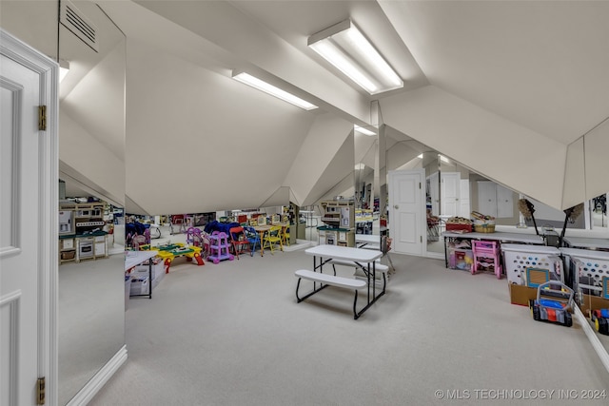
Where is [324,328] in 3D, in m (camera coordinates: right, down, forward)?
(0.21, 1.29, 2.71)

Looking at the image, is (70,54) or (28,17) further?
(70,54)

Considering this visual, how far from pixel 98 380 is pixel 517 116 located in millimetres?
4745

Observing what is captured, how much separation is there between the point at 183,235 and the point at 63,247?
7.34m

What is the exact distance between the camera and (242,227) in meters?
6.08

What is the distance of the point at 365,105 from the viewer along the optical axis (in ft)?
14.4

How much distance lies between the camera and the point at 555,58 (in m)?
1.77

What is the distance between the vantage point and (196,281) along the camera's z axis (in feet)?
13.9

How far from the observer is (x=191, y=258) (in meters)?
5.52

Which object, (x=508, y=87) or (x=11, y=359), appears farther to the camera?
(x=508, y=87)

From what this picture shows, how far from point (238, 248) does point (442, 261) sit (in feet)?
14.7

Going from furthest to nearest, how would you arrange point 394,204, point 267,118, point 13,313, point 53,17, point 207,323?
point 394,204
point 267,118
point 207,323
point 53,17
point 13,313

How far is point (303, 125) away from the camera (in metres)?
5.43

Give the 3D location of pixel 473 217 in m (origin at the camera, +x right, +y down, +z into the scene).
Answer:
(3.14, 0.27, 4.92)

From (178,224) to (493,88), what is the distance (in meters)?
7.66

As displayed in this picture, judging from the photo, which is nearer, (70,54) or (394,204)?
(70,54)

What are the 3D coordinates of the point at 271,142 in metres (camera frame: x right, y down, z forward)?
(-0.66, -1.22, 5.30)

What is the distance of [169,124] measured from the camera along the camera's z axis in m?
3.73

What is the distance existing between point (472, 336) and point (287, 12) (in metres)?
3.45

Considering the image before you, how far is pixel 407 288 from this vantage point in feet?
12.7

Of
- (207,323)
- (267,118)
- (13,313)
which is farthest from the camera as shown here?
(267,118)

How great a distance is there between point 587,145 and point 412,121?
6.89 feet

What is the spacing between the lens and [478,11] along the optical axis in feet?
5.56
